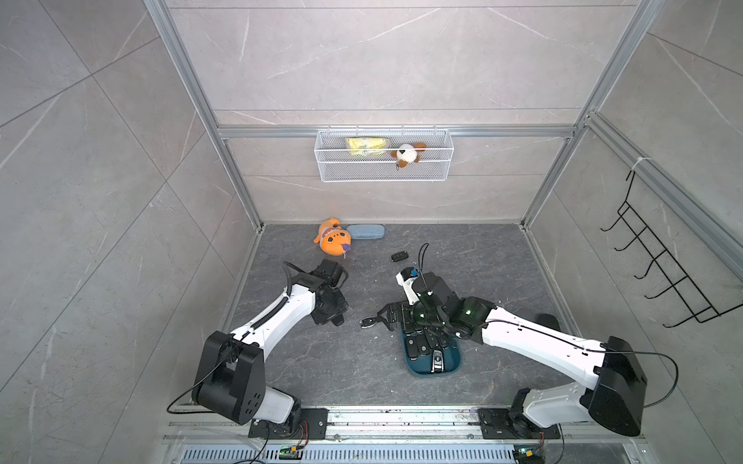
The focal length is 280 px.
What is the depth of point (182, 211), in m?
0.806
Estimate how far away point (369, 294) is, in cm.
101.1
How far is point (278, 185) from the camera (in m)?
1.124
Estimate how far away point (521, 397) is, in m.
0.670
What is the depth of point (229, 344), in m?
0.461
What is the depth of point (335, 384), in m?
0.821
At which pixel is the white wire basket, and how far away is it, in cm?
(339, 159), 89.9 cm
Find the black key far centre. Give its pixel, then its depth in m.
(402, 255), 1.100 m
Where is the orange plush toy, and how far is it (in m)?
(334, 240), 1.067 m
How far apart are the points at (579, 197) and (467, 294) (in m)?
0.509
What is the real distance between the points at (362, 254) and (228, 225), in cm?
50.7
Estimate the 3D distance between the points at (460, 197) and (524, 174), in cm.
25.0
